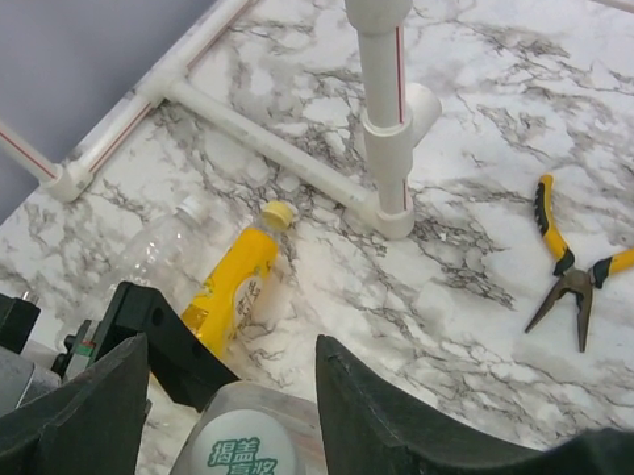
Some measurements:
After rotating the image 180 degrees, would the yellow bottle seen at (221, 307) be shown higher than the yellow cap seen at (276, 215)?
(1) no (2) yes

(2) yes

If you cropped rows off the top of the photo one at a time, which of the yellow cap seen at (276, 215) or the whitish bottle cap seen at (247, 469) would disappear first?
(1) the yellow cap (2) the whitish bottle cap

(1) the yellow cap

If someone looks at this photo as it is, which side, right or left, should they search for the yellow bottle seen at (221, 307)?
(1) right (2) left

(2) left

